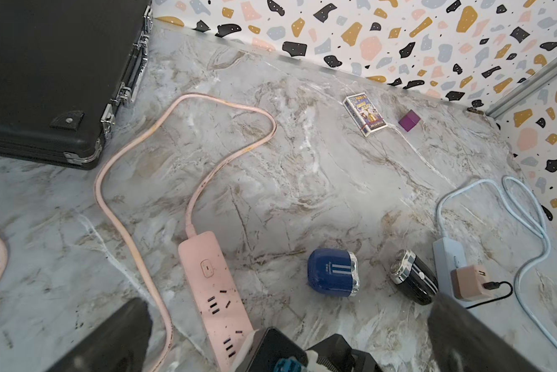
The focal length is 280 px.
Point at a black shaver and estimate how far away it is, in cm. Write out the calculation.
Position in the image: (414, 278)
Edges: (402, 292), (427, 265)
Apparent span = sqrt((427 - 402)**2 + (292 - 265)**2) = 37 px
Real span ~ 5.4 cm
Distance from the camera = focal length * real span / apparent span = 280 * 5.4 / 37 = 40.9 cm
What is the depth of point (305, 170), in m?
0.47
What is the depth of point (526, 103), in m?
0.79
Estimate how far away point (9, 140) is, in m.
0.29
